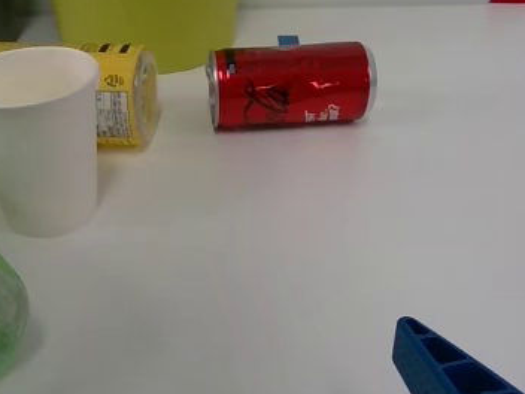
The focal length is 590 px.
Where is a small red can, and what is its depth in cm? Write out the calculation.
Location: (305, 82)
Opposite edges: (210, 90), (377, 79)
Size in pixels = √((377 − 210)² + (90 − 79)²) = 167 px
Real size ≈ 10.7 cm
Distance from the camera = focal length × real size ÷ size in pixels = 590 × 10.7 ÷ 167 = 37.8 cm
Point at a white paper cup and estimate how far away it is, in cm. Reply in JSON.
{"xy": [36, 129], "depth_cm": 26.4}
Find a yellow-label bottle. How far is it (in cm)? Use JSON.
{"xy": [129, 82], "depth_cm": 34.7}
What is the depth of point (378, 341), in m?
0.243
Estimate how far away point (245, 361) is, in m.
0.237
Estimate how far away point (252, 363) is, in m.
0.236
